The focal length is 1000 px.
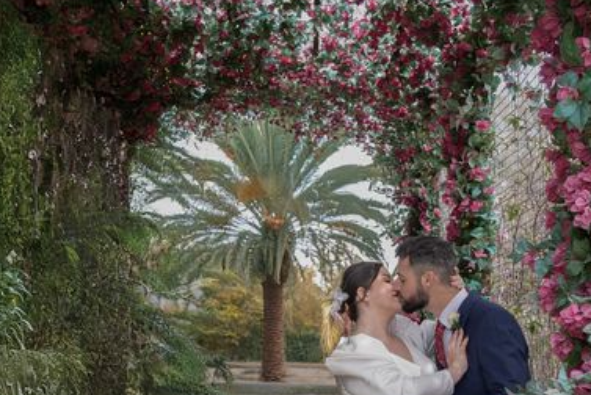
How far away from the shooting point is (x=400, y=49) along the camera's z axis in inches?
273

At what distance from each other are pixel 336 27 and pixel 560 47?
433cm

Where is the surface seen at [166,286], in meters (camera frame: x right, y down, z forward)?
(-1.04, 0.72, 8.04)

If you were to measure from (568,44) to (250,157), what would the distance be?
53.3ft

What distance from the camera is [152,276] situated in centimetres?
744

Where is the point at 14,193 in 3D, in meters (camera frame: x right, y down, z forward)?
(-1.39, -0.02, 4.93)

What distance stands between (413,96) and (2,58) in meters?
3.28

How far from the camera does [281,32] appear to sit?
6769 millimetres

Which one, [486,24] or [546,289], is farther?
[486,24]

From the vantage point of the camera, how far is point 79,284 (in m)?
5.70

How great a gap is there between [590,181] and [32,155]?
3691 millimetres

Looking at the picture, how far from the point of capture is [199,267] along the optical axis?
1894cm

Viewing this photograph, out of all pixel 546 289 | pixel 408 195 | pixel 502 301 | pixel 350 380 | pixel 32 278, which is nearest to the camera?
pixel 546 289

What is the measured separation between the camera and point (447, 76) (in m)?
6.38

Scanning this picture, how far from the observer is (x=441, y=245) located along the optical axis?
4.44 meters

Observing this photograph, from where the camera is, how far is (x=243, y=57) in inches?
279

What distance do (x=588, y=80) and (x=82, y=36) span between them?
13.7ft

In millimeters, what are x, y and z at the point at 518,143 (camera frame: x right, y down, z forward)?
(1365, -329, 6210)

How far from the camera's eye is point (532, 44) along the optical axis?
9.38 feet

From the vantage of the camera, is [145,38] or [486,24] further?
[145,38]

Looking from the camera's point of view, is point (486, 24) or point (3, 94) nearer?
point (3, 94)

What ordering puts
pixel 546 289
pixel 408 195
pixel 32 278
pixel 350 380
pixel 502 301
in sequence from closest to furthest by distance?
pixel 546 289
pixel 350 380
pixel 32 278
pixel 502 301
pixel 408 195

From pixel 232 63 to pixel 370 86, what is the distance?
1243 millimetres
